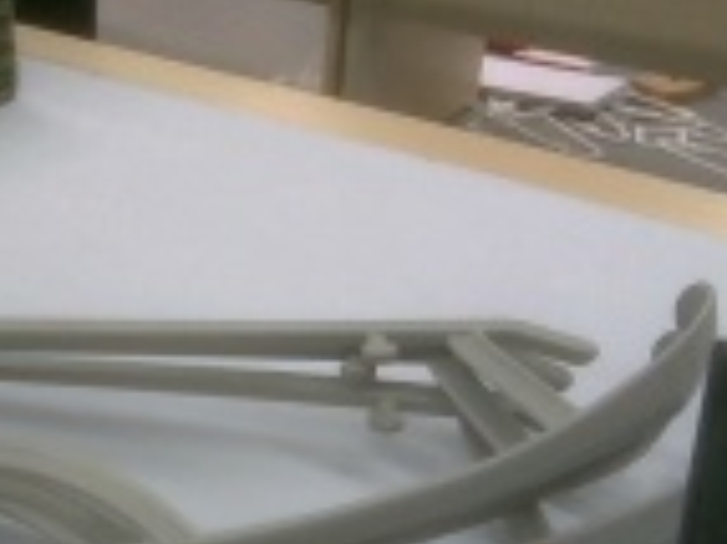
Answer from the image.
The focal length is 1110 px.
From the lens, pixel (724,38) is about 1536 mm away.
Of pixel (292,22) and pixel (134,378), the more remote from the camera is pixel (292,22).
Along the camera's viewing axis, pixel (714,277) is 446 mm out.
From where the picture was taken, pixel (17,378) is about 334 mm away.
